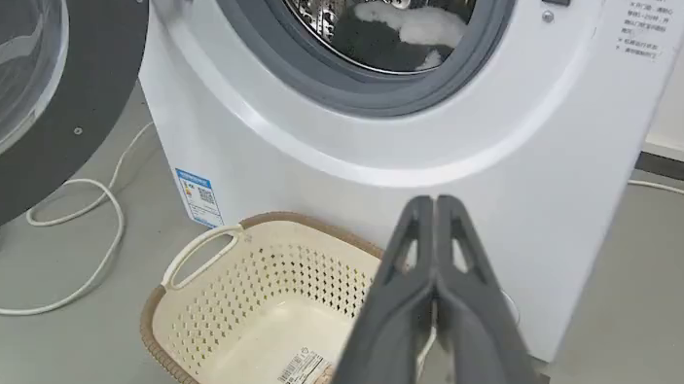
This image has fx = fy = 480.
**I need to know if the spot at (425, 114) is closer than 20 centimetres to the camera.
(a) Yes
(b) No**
(b) No

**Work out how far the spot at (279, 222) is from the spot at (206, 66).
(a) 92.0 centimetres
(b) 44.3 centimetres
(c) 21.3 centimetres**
(c) 21.3 centimetres

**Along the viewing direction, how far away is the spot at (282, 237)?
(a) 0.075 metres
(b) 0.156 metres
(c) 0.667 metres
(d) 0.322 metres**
(c) 0.667 metres

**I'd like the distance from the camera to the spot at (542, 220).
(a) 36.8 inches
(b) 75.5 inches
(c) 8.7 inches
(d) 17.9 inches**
(d) 17.9 inches

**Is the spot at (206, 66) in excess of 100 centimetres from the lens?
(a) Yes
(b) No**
(b) No

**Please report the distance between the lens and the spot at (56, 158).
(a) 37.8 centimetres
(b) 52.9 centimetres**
(b) 52.9 centimetres

